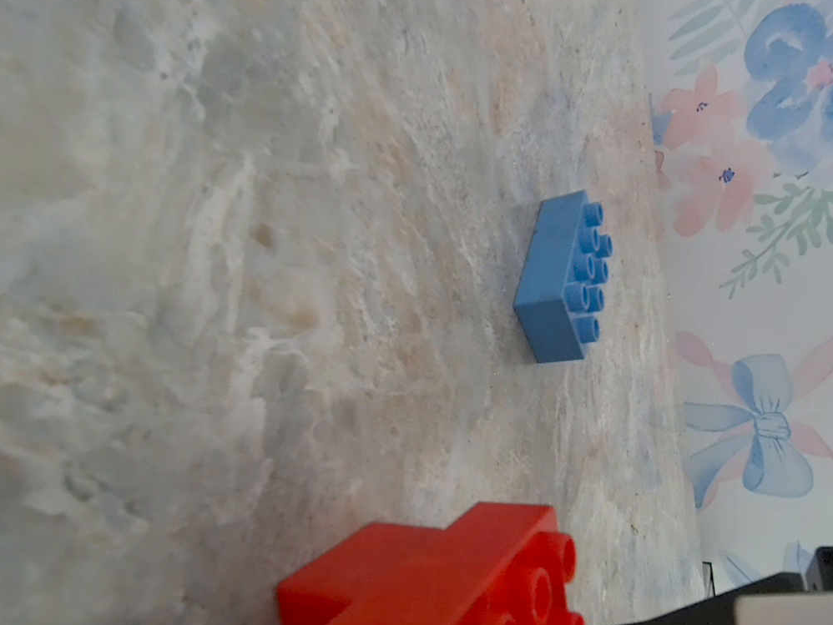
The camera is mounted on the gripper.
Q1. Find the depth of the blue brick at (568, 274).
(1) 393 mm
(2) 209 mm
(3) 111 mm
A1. (2)

